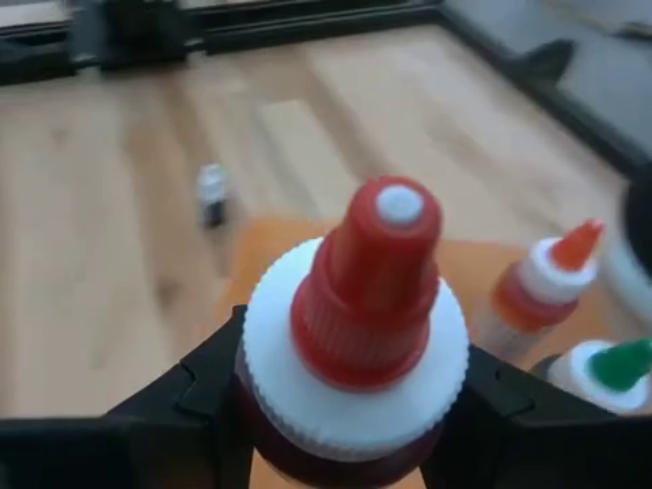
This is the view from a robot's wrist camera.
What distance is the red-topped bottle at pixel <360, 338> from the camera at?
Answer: The camera is 5.7 cm from the red-topped bottle at pixel <360, 338>.
